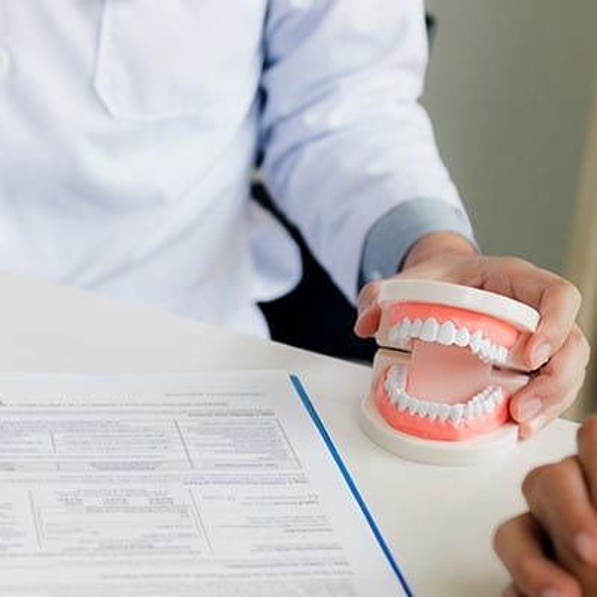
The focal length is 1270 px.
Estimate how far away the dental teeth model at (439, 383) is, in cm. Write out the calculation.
Opposite edges: (461, 285), (433, 465)
Actual size ≈ 10.0 cm
Apparent size = √((461 - 433)² + (465 - 285)²) = 182 px
Distance = focal length × actual size / apparent size = 1270 × 10.0 / 182 = 69.8 cm
